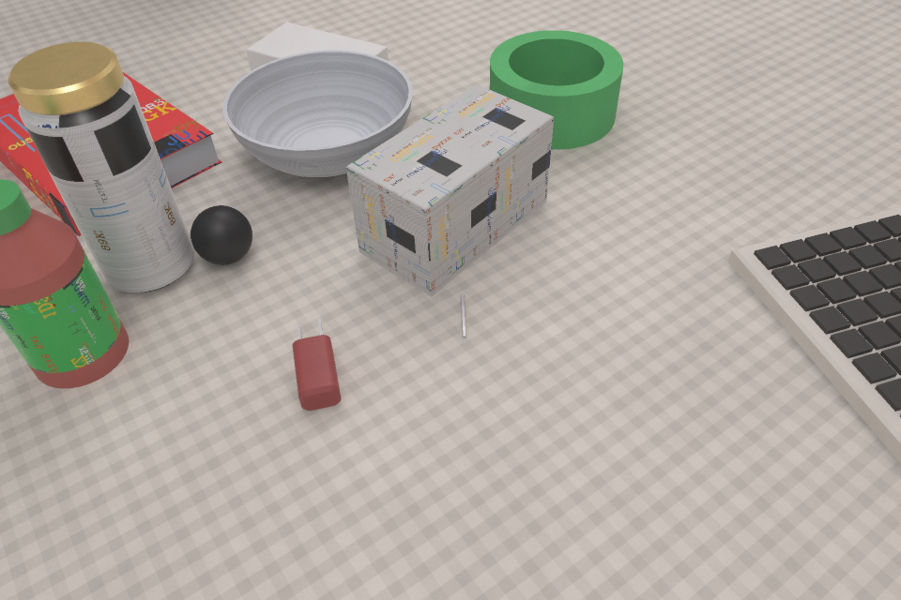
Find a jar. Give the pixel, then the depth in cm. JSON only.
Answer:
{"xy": [103, 163], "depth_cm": 40.4}

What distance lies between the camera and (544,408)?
40.9 centimetres

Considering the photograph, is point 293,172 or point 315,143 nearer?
point 293,172

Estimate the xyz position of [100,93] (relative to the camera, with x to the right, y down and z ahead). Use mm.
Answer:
(-185, -109, 385)

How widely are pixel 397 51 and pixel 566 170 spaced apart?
9.50 inches

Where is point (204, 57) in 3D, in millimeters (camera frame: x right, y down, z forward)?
(-237, -234, 701)

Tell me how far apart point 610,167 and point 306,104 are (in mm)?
256

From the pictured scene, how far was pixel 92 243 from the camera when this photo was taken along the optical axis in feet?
1.465

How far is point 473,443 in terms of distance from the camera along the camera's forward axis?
394mm

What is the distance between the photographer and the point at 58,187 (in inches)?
16.61

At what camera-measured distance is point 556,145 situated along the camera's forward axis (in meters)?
0.579

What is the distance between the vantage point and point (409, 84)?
55.9cm

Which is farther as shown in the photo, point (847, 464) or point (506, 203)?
point (506, 203)

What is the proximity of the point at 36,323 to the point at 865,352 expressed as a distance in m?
0.456

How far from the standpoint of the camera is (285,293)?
0.477 metres

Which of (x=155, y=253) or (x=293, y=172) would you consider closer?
(x=155, y=253)

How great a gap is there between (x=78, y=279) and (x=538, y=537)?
0.909 ft

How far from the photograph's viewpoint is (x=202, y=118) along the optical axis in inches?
24.67
